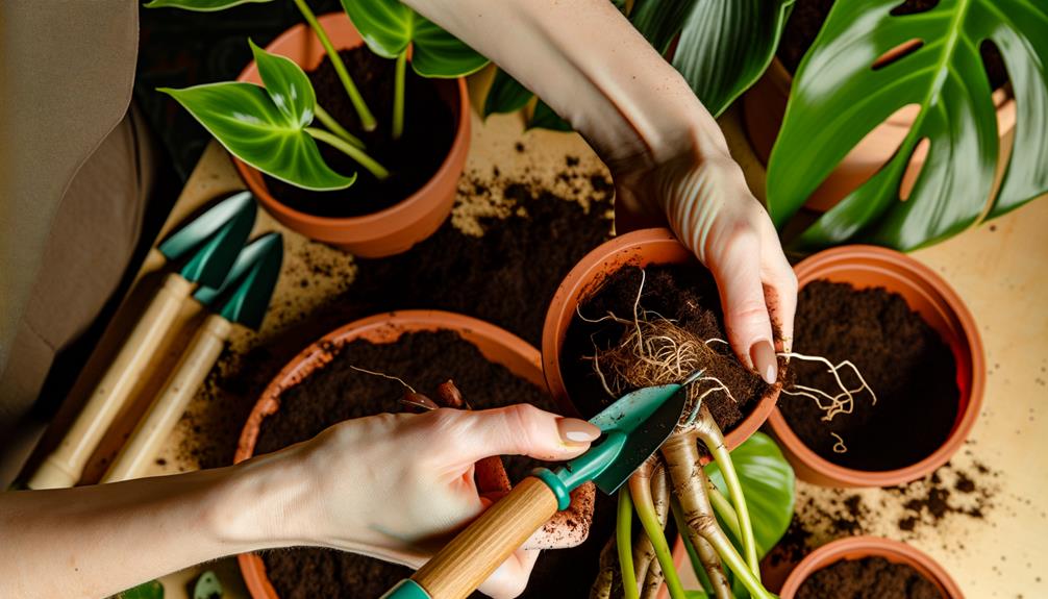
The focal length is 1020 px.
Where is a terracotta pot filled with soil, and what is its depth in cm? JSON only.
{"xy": [403, 157], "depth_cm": 75.7}
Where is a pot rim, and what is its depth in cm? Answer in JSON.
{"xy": [964, 339], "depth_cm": 67.9}
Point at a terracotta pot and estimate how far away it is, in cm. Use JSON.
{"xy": [864, 152], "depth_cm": 70.9}
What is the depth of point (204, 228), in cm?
74.1
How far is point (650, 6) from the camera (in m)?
0.66
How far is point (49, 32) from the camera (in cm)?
49.7
